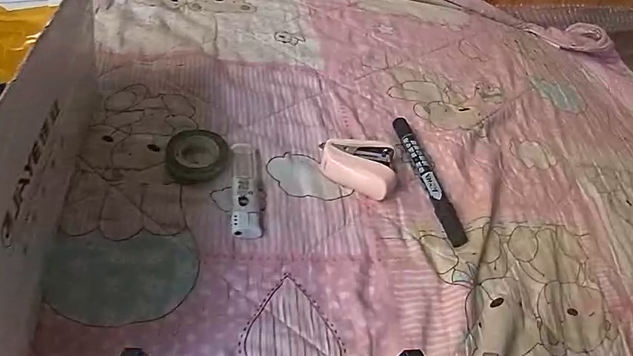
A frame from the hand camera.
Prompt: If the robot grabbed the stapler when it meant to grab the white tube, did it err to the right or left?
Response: right

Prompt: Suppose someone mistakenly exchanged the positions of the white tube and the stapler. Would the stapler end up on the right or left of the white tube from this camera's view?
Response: left

